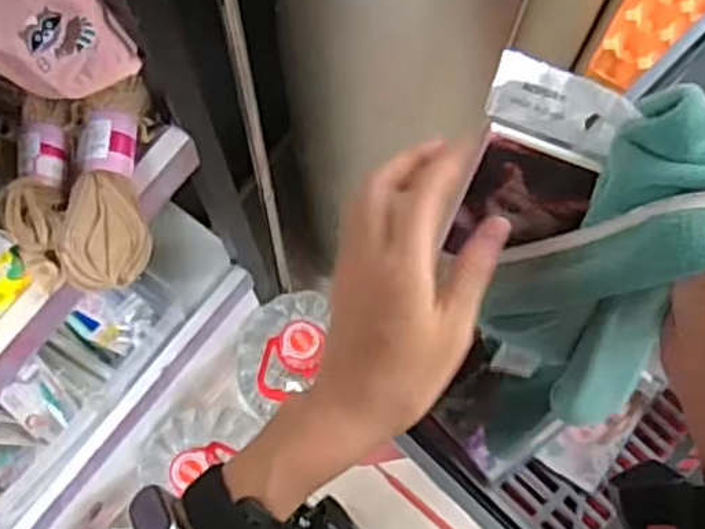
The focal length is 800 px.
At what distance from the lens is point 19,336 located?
0.657 metres

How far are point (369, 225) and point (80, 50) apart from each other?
1.073 ft

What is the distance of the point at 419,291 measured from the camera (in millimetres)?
354

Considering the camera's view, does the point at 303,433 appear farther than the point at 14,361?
No

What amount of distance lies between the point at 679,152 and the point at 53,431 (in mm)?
807

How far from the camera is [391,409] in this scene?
1.151ft

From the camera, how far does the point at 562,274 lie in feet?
1.311

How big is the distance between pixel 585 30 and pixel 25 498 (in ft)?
2.660

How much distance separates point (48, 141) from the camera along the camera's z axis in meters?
0.665

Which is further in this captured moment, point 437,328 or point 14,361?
point 14,361

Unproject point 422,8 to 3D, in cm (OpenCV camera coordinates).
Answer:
(6.3, -22.8, 77.4)

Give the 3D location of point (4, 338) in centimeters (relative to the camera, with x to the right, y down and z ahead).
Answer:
(-28.4, 6.2, 64.4)

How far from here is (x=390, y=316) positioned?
1.150 feet

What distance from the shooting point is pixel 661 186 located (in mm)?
354

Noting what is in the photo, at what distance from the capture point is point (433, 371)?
1.151 ft

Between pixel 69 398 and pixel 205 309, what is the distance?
0.203 meters

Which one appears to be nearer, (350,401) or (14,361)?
(350,401)

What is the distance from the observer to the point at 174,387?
3.649 feet

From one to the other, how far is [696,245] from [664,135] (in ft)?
0.157

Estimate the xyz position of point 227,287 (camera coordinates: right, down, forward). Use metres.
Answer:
(-0.161, 0.034, 1.031)

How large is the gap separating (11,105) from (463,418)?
1.552 feet
